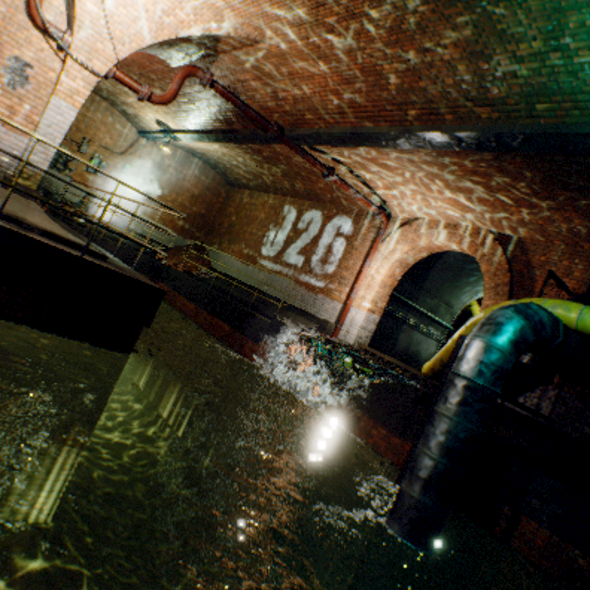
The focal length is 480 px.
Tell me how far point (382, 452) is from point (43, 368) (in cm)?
636

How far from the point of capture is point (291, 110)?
10.3 metres

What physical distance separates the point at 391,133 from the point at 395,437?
5.79 metres

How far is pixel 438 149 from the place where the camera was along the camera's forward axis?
8.42 m

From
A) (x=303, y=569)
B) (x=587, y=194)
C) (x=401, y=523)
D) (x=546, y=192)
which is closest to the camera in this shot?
(x=401, y=523)

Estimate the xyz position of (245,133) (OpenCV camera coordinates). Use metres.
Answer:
(-1.34, -4.34, 12.41)

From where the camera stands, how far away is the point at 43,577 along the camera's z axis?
7.49 metres

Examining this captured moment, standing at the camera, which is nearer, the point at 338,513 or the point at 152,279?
the point at 338,513

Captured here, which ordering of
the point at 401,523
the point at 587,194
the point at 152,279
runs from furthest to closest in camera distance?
the point at 152,279
the point at 587,194
the point at 401,523

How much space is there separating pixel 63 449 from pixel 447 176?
9305 mm

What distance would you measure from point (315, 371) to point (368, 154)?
5333 millimetres

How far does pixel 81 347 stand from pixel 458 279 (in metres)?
12.9

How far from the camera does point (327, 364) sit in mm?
12502

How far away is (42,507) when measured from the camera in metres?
7.88

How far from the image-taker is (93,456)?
1258 centimetres

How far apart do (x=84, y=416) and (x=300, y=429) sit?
5.26 m

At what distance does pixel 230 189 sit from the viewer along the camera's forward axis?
71.8ft

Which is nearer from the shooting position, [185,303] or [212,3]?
[212,3]

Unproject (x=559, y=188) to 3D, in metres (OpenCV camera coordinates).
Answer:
(4.91, -2.01, 8.96)

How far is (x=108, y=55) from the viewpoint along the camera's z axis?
323 inches

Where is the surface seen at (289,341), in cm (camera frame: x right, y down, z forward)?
(-15, 116, 1235)

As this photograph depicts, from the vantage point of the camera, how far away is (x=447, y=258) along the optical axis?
1554 centimetres

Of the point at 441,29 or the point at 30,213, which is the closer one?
the point at 441,29
